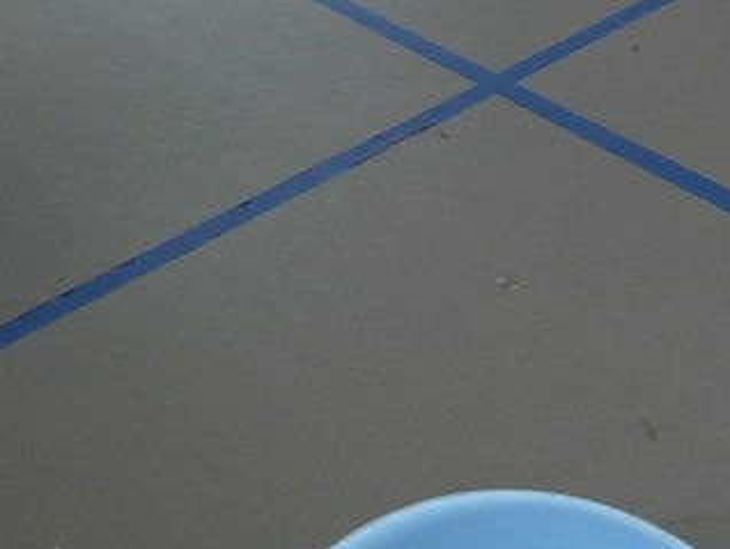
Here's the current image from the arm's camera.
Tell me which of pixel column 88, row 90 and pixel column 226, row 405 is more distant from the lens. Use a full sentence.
In terms of distance to the camera, between pixel column 88, row 90 and pixel column 226, row 405 the larger belongs to pixel column 88, row 90.
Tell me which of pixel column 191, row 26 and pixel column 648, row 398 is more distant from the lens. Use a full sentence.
In terms of distance to the camera, between pixel column 191, row 26 and pixel column 648, row 398 the larger belongs to pixel column 191, row 26.
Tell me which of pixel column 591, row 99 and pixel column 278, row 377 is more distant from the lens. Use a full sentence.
In terms of distance to the camera, between pixel column 591, row 99 and pixel column 278, row 377 the larger belongs to pixel column 591, row 99.
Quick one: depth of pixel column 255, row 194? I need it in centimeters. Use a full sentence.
From the lens, pixel column 255, row 194 is about 36.5 centimeters away.
